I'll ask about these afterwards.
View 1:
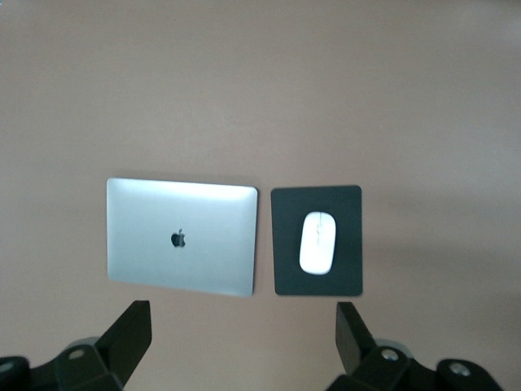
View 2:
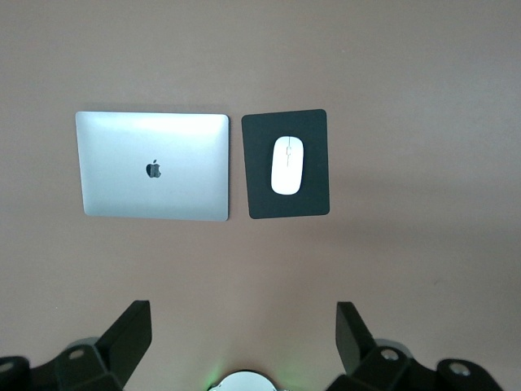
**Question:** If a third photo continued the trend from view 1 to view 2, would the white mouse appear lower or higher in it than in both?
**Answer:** higher

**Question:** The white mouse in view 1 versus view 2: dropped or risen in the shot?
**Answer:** dropped

